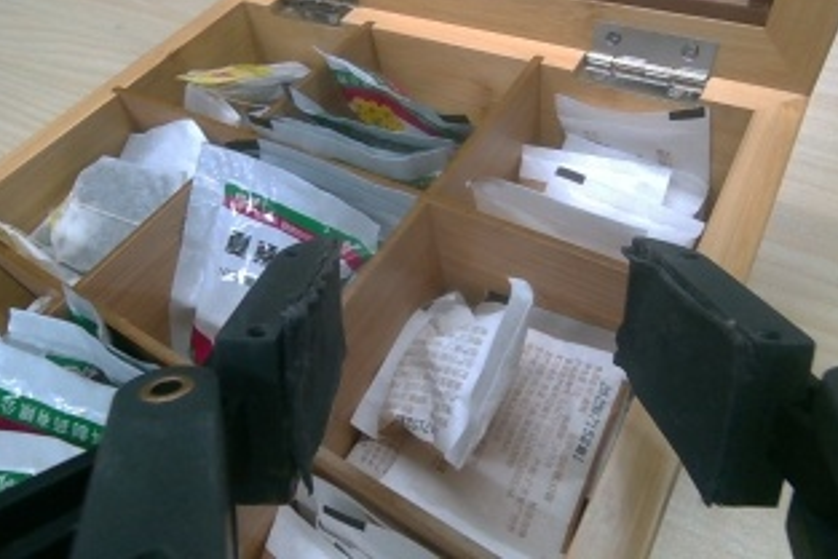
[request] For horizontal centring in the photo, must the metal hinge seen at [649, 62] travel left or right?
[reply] left
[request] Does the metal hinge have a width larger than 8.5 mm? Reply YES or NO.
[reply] YES
